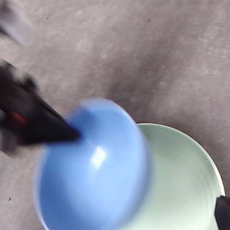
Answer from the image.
- how much distance between gripper fingers and the bowl at 93,169
Report lengths in meters. No need to be exact.
- Approximately 0.22 meters
